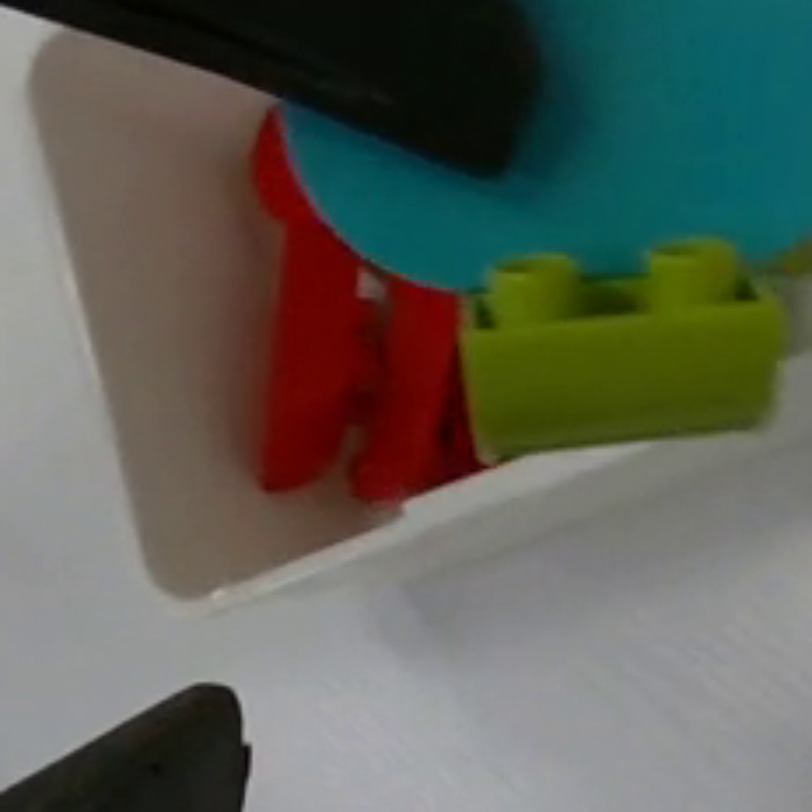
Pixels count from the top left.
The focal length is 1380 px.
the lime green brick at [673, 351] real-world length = 1.3 inches
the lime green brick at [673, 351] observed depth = 5.3 inches
